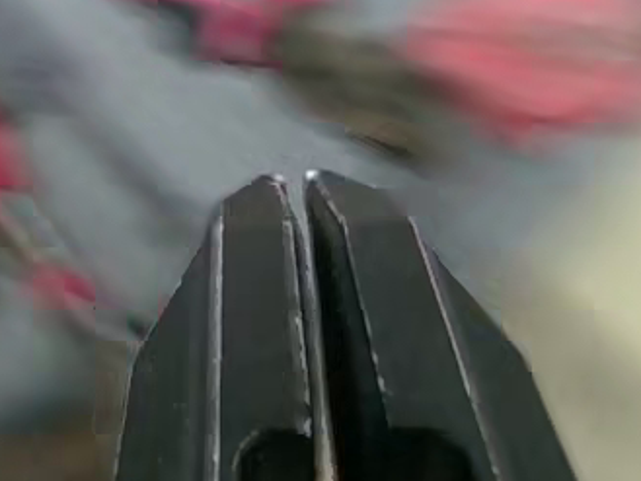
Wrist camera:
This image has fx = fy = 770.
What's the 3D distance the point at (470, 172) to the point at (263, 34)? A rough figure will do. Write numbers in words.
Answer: Sixty-eight millimetres
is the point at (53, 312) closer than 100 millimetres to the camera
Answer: No
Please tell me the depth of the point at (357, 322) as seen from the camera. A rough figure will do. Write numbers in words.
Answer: Sixty-nine millimetres
